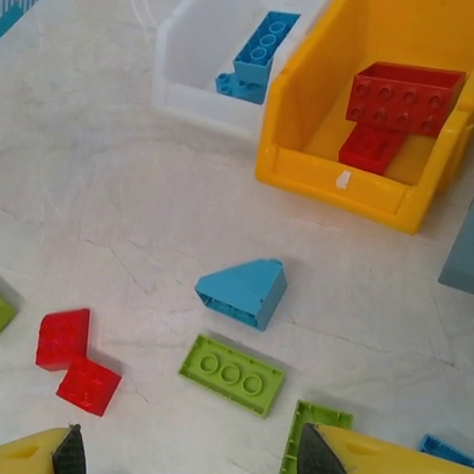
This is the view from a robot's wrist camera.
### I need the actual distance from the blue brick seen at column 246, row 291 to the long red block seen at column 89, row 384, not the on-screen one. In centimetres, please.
12.5 cm

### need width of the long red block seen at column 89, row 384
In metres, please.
I'd put it at 0.036 m.

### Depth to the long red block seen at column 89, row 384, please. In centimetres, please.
Estimated at 31.2 cm.

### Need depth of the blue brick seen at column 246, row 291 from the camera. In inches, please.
Roughly 11.6 in.

